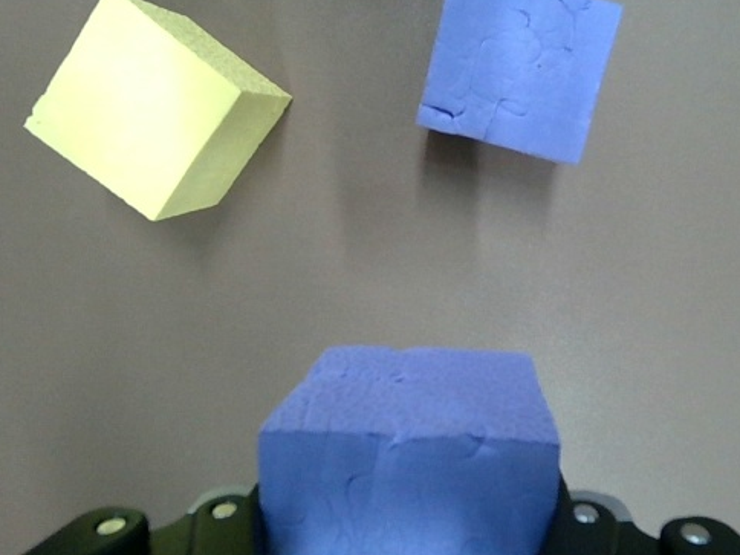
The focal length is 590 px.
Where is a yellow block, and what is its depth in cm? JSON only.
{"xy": [150, 106], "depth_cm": 21.8}
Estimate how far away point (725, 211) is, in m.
0.278
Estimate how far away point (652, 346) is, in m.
0.291
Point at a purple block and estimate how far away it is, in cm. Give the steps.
Position in the image: (412, 460)
Edges: (260, 480), (557, 480)
Apparent span = 557 − 260 = 297 px
Physical span ≈ 5.7 cm
Distance = focal length × physical span / apparent span = 590 × 5.7 / 297 = 11.3 cm
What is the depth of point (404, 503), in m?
0.111
